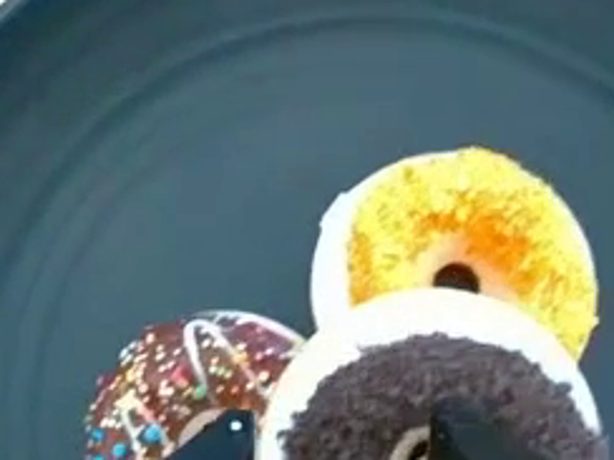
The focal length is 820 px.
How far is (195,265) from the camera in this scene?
0.159 m

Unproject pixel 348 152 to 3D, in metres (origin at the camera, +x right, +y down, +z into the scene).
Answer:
(0.008, -0.015, 0.163)

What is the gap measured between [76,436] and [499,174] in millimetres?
91

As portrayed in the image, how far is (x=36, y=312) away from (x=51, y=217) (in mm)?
19

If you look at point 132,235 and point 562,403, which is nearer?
point 562,403

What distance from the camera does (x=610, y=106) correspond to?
162 mm

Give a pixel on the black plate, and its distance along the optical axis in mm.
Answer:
(11, 224), 152 mm

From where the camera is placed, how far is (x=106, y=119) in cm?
15.7

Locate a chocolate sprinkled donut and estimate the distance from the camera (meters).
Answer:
(162, 388), 0.134 meters

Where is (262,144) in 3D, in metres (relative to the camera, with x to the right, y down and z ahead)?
(-0.009, -0.017, 0.163)

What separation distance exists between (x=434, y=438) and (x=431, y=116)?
83mm

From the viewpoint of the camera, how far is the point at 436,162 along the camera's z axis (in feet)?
0.465

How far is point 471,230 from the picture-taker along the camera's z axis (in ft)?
0.460

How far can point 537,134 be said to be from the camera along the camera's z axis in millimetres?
164

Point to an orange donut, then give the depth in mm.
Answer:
(451, 250), 140 mm

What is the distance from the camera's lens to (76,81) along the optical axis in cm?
15.3

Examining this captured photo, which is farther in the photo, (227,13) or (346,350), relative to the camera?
(227,13)

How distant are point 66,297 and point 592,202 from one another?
104 millimetres

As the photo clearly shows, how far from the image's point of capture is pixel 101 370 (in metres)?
0.153

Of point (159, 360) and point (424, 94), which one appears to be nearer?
point (159, 360)
